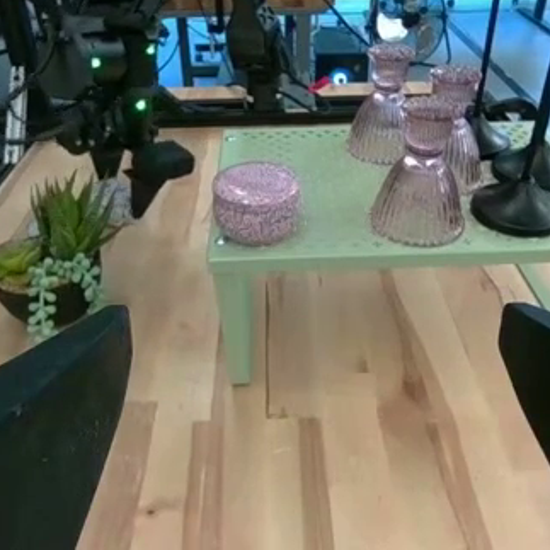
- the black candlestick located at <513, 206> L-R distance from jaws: Right by 16.1 cm
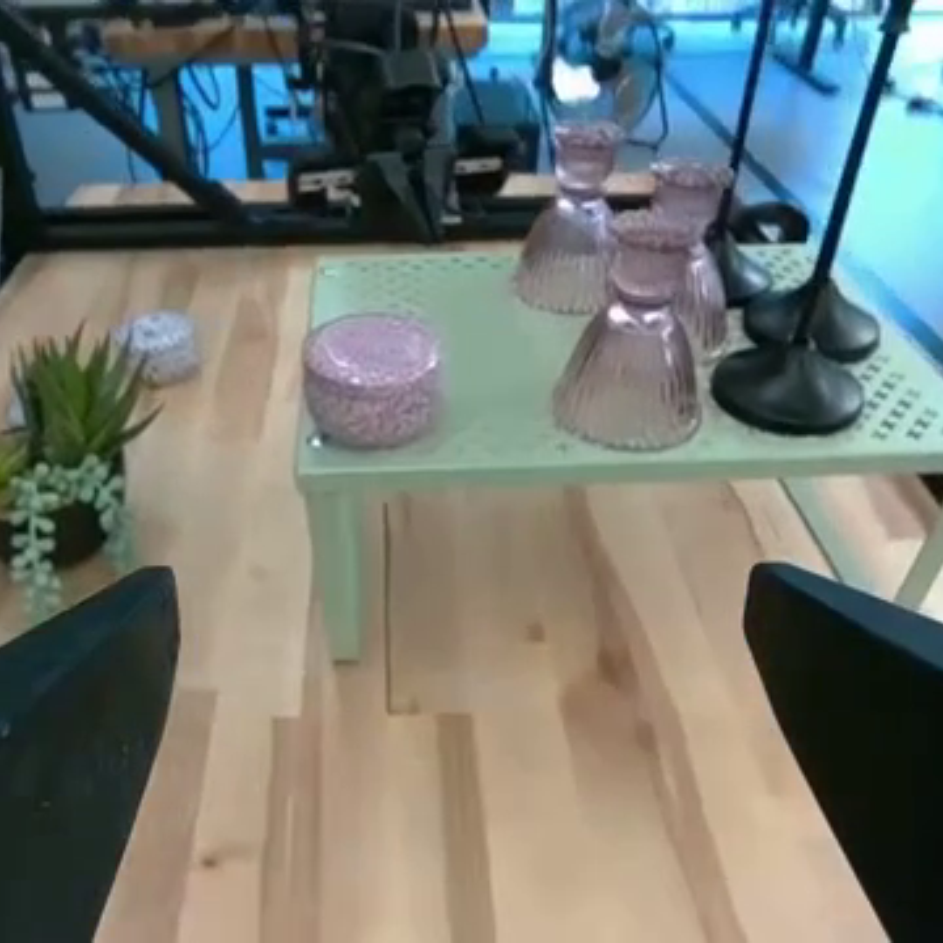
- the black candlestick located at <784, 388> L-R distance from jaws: Right by 16.4 cm
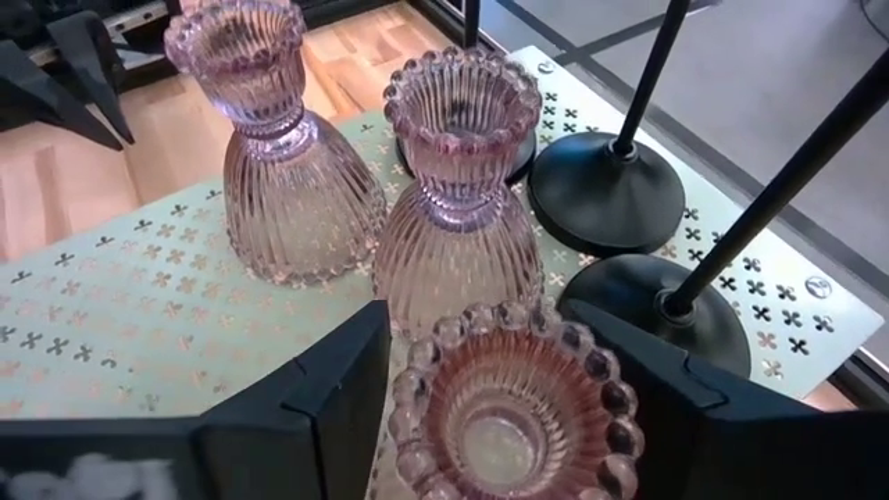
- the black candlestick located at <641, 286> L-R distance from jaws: Right by 5.7 cm
